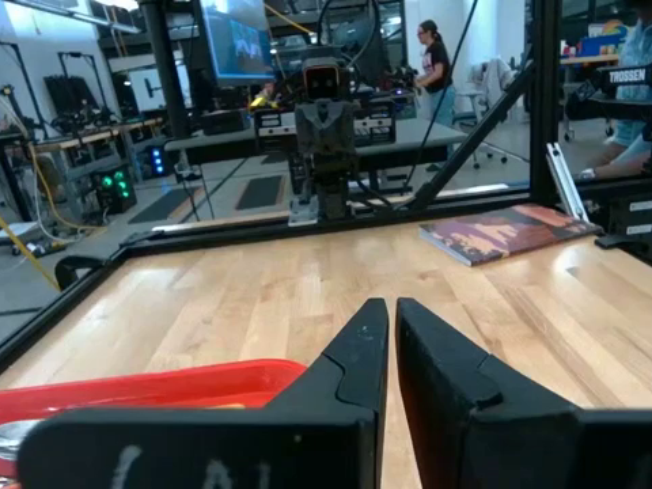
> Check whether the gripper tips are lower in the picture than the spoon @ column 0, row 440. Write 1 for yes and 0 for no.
0.
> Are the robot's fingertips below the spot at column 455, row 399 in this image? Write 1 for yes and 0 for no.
0.
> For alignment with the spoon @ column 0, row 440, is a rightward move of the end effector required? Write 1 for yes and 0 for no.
0
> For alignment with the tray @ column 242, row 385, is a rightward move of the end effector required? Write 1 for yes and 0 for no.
0
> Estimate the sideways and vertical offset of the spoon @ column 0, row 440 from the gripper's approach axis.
You'd move 27.7 cm left and 19.5 cm down.
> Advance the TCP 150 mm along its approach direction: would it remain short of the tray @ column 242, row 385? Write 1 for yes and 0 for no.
1
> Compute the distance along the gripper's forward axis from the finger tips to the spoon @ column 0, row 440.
That'd be 16.4 cm.
